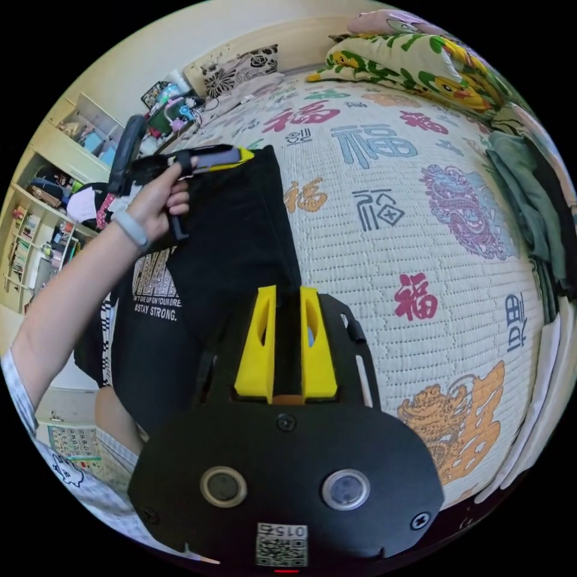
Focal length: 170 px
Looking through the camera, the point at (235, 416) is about 4 centimetres away.
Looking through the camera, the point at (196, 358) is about 21 centimetres away.
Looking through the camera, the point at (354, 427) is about 4 centimetres away.
